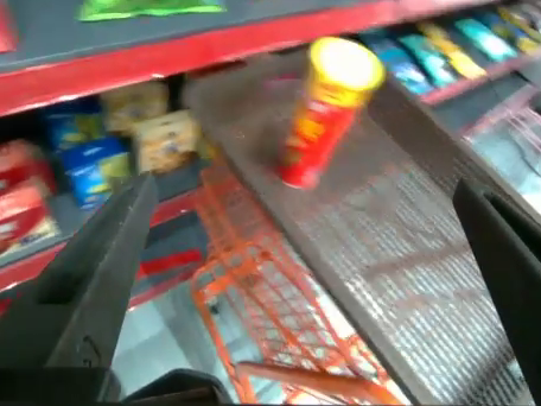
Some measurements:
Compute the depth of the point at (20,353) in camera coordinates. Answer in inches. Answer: 2.6 in, roughly.
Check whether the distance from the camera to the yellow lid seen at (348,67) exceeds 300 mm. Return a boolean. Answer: true
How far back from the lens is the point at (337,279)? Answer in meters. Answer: Approximately 0.476 m.
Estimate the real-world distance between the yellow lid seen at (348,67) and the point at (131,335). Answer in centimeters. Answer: Just about 97.5 cm.
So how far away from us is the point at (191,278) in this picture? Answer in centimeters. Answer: 114.6 cm or so.
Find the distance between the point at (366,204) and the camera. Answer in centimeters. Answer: Approximately 60.4 cm.
